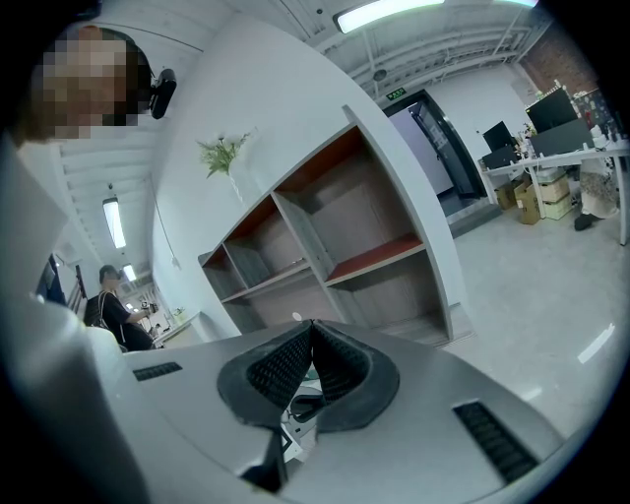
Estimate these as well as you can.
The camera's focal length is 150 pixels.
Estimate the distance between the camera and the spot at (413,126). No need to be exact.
254 cm
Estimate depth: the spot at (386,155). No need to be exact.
33 cm
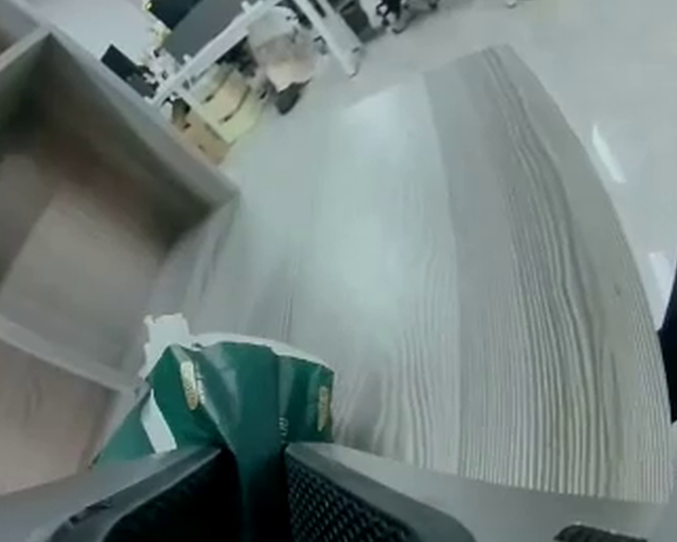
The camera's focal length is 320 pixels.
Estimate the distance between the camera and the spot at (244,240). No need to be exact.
32 cm
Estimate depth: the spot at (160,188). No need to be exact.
35 cm
